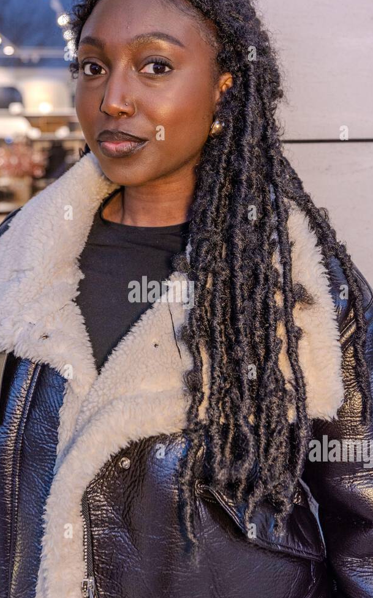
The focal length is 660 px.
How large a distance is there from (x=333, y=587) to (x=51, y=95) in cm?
1111

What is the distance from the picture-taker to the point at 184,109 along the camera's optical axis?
1082 mm

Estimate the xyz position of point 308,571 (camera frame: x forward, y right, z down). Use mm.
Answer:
(1088, 203, 454)

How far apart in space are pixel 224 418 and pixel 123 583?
0.31 meters

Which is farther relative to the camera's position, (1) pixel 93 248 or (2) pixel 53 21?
(2) pixel 53 21

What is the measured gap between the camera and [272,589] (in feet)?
3.42

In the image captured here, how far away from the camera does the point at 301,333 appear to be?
1.06m

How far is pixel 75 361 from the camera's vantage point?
3.54 feet

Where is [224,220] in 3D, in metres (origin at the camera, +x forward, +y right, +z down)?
(1.14, 0.06, -0.13)

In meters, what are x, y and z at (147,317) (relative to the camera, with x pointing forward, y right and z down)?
(1.09, -0.06, 0.03)

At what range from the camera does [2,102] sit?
10.9 meters

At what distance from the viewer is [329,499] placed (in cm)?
109

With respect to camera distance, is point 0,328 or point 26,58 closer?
point 0,328

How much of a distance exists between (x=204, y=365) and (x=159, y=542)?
28 cm

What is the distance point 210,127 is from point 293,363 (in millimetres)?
432

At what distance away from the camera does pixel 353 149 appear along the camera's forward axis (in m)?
1.49

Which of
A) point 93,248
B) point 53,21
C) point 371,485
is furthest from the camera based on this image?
point 53,21

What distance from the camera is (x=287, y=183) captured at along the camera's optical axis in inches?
45.5

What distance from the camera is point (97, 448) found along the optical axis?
101 centimetres

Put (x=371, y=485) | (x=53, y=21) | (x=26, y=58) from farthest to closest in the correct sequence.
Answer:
(x=26, y=58) → (x=53, y=21) → (x=371, y=485)

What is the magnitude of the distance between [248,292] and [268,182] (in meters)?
0.22

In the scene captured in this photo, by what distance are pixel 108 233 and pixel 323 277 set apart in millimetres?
429

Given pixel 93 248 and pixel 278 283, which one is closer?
pixel 278 283
